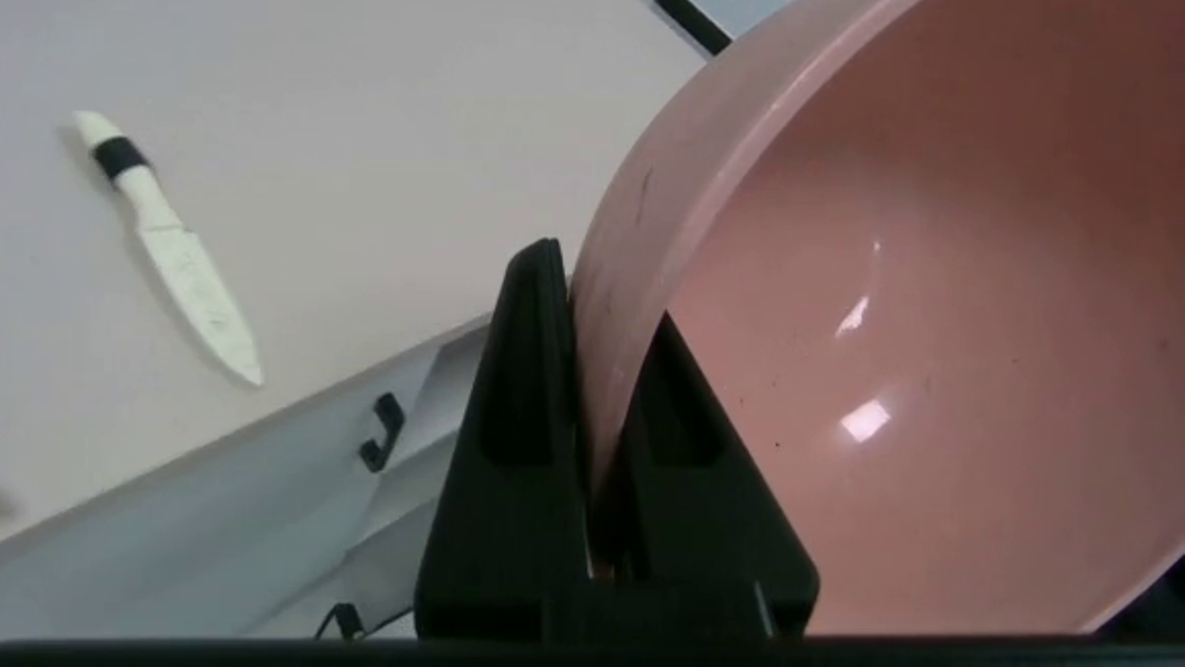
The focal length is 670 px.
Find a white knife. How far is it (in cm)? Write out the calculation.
Position in the image: (172, 248)
Edges: (149, 260), (195, 233)
Span in the image = √((195 − 149)² + (260 − 233)²) = 53 px
Real span ≈ 2.8 cm
Depth = focal length × real span ÷ span in the image = 670 × 2.8 ÷ 53 = 35.4 cm
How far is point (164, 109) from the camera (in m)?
0.438
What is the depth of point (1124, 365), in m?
0.142
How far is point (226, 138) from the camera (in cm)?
44.1
